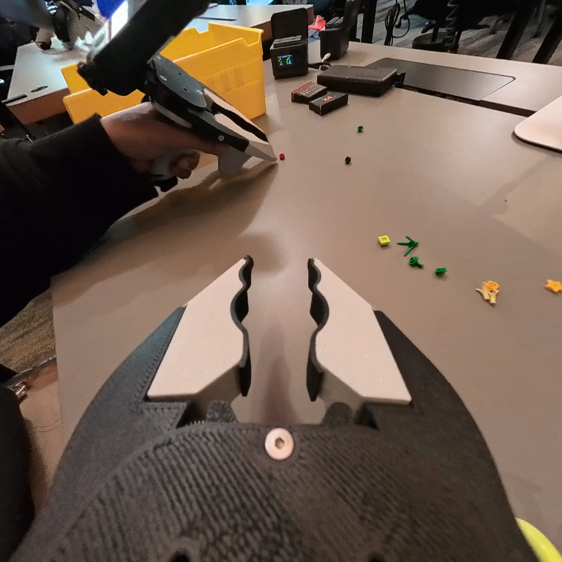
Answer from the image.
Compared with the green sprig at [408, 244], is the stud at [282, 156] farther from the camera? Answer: Yep.
